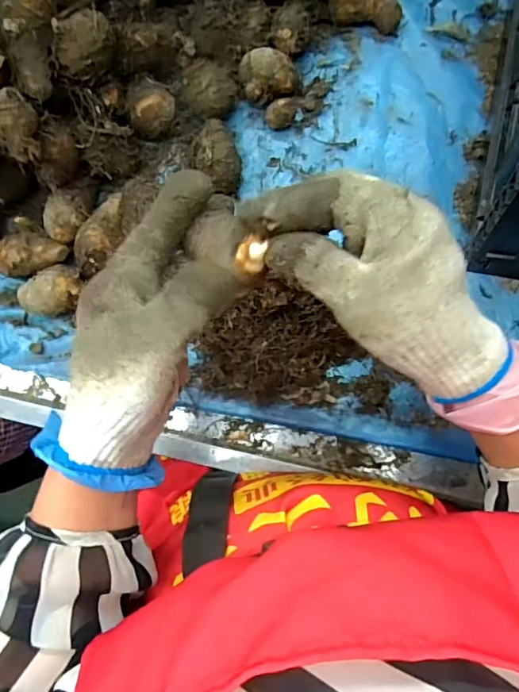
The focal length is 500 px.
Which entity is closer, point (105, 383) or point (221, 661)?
point (221, 661)

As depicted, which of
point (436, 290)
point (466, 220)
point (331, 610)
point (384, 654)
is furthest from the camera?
point (466, 220)

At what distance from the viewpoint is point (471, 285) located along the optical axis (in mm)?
443

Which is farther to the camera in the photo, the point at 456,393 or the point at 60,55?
the point at 60,55

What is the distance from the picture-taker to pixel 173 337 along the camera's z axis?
0.861 feet

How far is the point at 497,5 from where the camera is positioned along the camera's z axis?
0.45m

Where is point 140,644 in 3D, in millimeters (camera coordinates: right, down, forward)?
(-52, 132, 219)

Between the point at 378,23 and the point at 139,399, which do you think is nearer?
the point at 139,399

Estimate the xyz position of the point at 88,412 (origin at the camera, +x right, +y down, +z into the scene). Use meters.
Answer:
(-0.091, 0.035, 0.264)

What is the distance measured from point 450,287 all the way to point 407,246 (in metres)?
0.03

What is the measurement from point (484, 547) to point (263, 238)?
18.6cm

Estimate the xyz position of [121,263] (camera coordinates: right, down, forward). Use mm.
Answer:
(-77, -46, 276)

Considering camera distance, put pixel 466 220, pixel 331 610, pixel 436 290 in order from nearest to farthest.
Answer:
1. pixel 331 610
2. pixel 436 290
3. pixel 466 220

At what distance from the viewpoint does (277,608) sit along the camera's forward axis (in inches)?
7.86

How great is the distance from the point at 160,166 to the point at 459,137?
27.7 centimetres

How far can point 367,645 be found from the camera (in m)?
0.17

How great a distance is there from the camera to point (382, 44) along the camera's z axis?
1.518 ft

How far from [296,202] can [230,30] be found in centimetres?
29.0

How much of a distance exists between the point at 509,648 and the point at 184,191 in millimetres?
252

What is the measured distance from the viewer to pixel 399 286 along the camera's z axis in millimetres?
242

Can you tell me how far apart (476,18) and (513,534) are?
45.3 cm

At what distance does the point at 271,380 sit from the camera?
427mm

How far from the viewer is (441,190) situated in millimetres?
451
